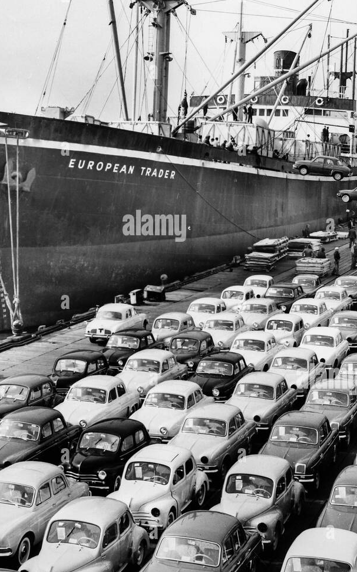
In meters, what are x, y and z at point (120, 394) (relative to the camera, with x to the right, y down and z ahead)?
(-1.20, 2.23, 15.29)

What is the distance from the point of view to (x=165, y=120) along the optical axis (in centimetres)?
3608

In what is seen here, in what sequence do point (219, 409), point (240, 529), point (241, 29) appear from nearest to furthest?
point (240, 529), point (219, 409), point (241, 29)

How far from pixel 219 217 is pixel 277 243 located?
11.1ft

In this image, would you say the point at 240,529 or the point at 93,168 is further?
the point at 93,168

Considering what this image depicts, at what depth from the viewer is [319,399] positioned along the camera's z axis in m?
14.7

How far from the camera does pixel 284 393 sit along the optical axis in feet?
50.6

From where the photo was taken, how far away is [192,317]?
73.2ft

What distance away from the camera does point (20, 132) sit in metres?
23.3

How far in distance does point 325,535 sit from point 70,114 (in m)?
23.2

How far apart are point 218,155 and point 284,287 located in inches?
467

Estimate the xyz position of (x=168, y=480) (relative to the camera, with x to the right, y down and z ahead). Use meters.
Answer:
(-0.15, 2.88, 11.11)

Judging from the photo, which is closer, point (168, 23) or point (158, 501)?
point (158, 501)

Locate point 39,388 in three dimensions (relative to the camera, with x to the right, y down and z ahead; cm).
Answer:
(-284, 209, 1508)

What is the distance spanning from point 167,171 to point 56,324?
30.6 ft

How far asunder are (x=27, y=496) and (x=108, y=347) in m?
8.74

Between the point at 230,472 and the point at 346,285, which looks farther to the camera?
the point at 346,285

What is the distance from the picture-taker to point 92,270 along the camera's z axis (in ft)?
87.9

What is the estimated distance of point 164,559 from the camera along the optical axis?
8955 mm

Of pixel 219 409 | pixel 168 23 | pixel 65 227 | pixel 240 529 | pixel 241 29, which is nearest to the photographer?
pixel 240 529

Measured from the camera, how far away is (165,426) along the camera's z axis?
1374cm

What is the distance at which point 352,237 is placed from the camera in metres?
35.8

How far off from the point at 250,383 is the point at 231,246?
892 inches
